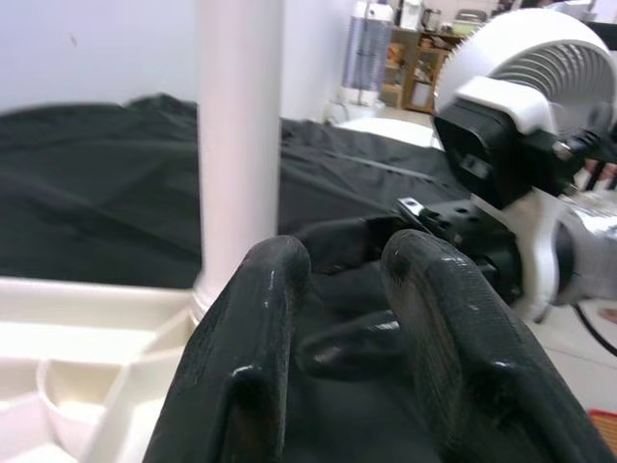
Comparing how far the spot at pixel (331, 204) and the spot at pixel (66, 224) are from the camera, the nearer is the spot at pixel (66, 224).
Depth-wise, of the spot at pixel (127, 360) and the spot at pixel (491, 100), the nearer is the spot at pixel (491, 100).
The depth of the spot at pixel (415, 261) is 8 centimeters.
Comparing the spot at pixel (208, 272) with the spot at pixel (332, 166), the nearer to the camera is the spot at pixel (208, 272).
The segment joining the spot at pixel (491, 100) and the spot at pixel (415, 261) has a length of 11 centimeters.
